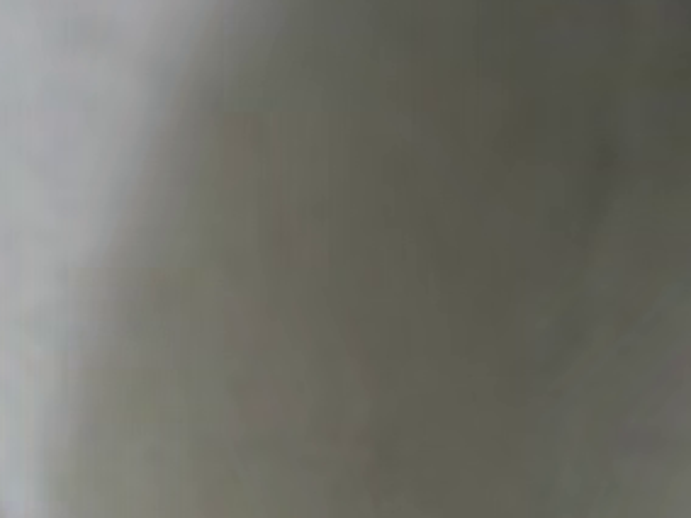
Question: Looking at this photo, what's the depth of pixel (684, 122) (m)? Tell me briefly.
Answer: 0.048 meters.

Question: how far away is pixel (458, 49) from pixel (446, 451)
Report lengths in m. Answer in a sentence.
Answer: My estimate is 0.019 meters.

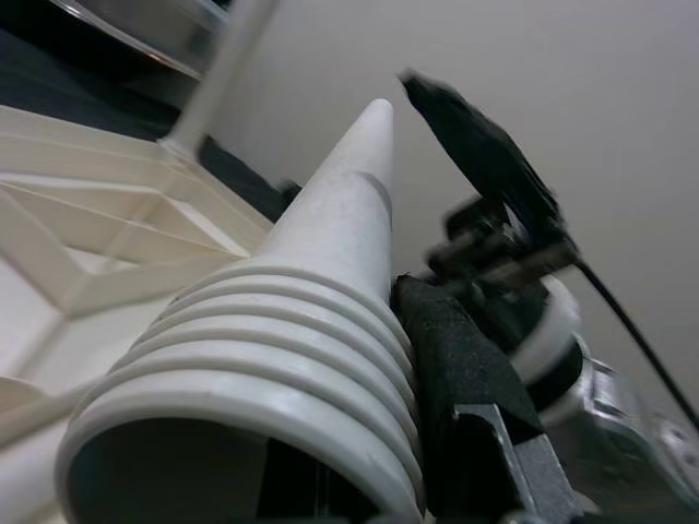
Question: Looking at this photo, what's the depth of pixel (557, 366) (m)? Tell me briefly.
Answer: 0.188 meters.

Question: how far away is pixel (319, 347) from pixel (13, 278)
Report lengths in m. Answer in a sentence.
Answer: My estimate is 0.295 meters.

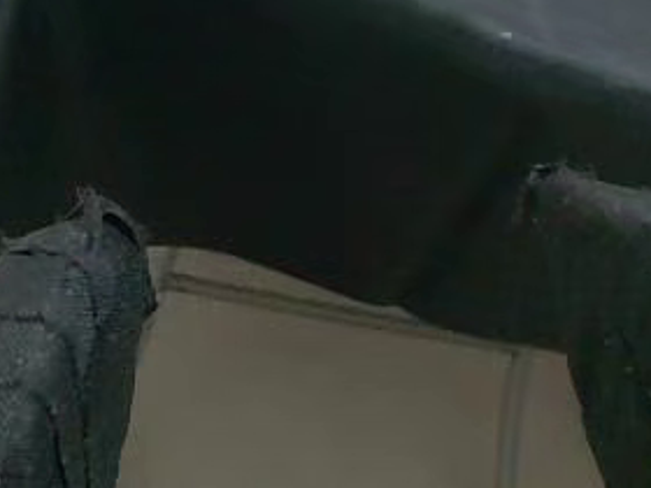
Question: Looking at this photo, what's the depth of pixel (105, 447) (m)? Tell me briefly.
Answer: 0.087 meters.

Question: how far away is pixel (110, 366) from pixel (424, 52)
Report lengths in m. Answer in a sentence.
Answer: My estimate is 0.216 meters.

